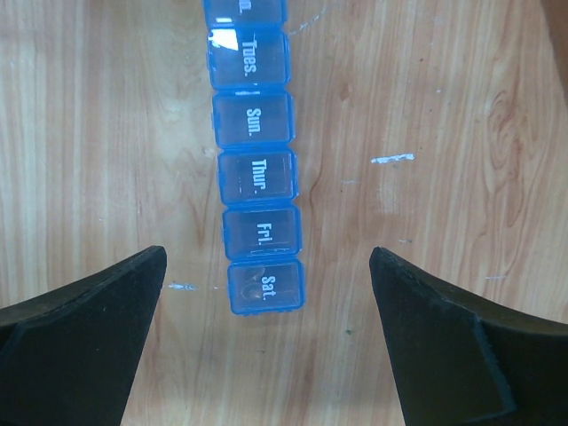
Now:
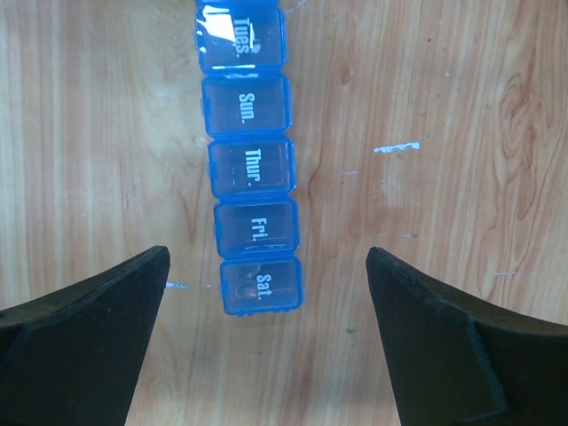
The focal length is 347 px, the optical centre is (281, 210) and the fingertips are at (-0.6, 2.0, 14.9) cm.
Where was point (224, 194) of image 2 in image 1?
[232, 201]
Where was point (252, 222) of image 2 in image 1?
[258, 227]
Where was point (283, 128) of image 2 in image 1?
[287, 140]
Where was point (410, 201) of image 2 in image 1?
[405, 209]
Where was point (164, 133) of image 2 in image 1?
[176, 144]
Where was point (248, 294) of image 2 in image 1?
[253, 295]
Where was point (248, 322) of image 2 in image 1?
[253, 322]
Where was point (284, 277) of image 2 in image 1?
[287, 278]
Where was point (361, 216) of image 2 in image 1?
[359, 223]
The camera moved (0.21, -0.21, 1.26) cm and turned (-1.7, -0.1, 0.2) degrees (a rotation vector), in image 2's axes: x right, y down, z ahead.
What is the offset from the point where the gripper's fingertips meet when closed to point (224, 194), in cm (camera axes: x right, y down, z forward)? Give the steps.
In image 1: (232, 201)
Lens distortion: small
With the camera's turn undone = (232, 201) rotated by (1.7, 0.1, -0.2) degrees = (233, 191)
Parallax in x = 233 - 224 = 9 px, too small to triangulate
Depth ~ 15.9 cm
Right of the camera = (x - centre x) * depth / focal length = (224 - 281) * 15.9 / 347 = -2.6 cm
Down from the camera = (y - centre y) * depth / focal length = (194 - 210) * 15.9 / 347 = -0.7 cm
Offset = (right, down, depth) - fingertips = (-2.6, -0.7, 15.9) - (-0.6, 2.0, 14.9) = (-2.0, -2.7, 1.0) cm
Would closing now pinch that exact spot? no
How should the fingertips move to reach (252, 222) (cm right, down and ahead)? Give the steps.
In image 1: (258, 227)
Lens distortion: small
With the camera's turn undone = (258, 227) rotated by (1.7, 0.1, -0.2) degrees = (259, 217)
Parallax in x = 259 - 252 = 7 px, too small to triangulate
Depth ~ 16.2 cm
Right of the camera = (x - centre x) * depth / focal length = (252 - 281) * 16.2 / 347 = -1.4 cm
Down from the camera = (y - centre y) * depth / focal length = (222 - 210) * 16.2 / 347 = 0.6 cm
Offset = (right, down, depth) - fingertips = (-1.4, 0.6, 16.2) - (-0.6, 2.0, 14.9) = (-0.8, -1.4, 1.3) cm
Would closing now pinch that exact spot? no
